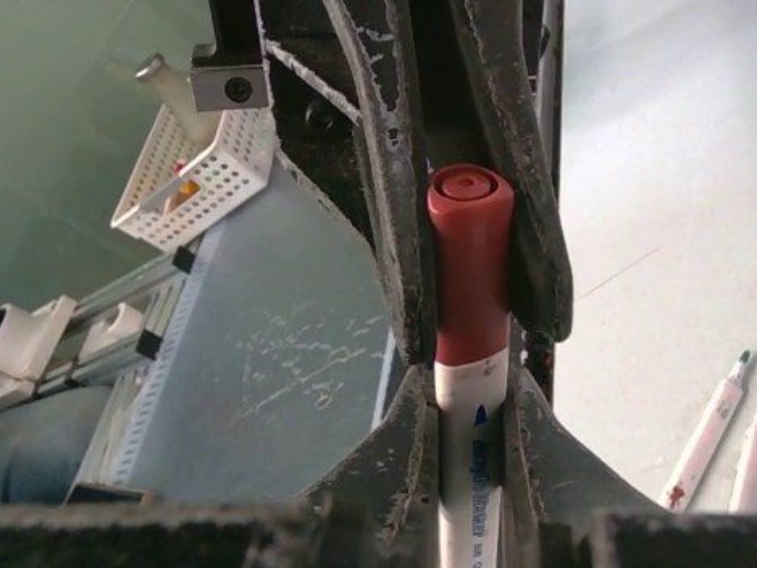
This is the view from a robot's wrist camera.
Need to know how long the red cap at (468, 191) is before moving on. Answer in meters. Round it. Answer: ~0.03m
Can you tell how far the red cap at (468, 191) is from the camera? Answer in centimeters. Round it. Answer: ~10cm
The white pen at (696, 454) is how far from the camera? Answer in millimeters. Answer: ~338mm
